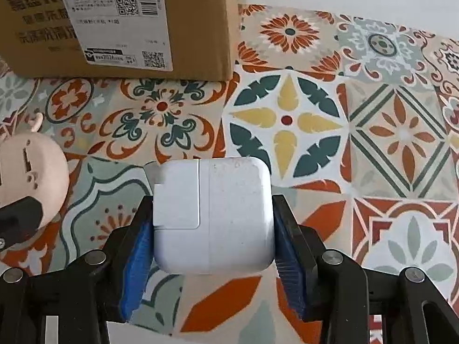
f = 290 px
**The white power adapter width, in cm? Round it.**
About 4 cm.

